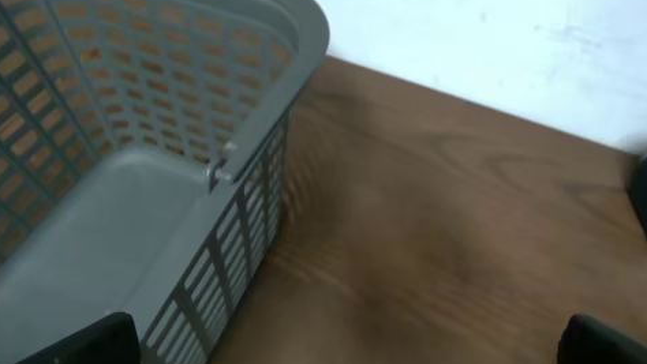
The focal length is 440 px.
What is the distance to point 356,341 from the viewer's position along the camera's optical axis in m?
0.456

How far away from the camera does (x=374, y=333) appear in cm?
46.1

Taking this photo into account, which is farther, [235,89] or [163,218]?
[163,218]

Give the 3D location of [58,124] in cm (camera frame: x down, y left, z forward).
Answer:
(-5.8, 26.6, 45.6)

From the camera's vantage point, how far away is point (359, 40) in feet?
2.178

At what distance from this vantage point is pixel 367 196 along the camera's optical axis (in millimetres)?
557

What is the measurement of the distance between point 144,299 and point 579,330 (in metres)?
0.176

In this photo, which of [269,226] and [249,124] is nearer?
[249,124]

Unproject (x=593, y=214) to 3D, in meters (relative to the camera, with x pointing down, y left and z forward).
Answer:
(0.042, -0.345, 0.547)

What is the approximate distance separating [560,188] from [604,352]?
558mm

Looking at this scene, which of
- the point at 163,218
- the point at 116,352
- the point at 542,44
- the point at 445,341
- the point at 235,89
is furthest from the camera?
the point at 542,44

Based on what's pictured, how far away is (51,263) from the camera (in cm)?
47.2

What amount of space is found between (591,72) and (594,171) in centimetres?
13.4

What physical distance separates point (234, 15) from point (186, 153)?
8.87 inches

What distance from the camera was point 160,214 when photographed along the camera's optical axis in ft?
1.669

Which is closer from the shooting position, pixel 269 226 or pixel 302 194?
pixel 269 226

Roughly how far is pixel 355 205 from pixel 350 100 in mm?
182

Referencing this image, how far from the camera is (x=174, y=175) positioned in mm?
539

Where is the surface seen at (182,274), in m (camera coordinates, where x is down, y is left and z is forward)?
(0.043, 0.066, 0.211)

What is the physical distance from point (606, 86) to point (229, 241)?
522 millimetres

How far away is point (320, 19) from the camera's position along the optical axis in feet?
0.998

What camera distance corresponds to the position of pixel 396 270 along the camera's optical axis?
50.1 centimetres

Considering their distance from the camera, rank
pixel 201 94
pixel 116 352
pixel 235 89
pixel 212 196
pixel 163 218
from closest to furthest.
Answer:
pixel 116 352 < pixel 212 196 < pixel 235 89 < pixel 201 94 < pixel 163 218
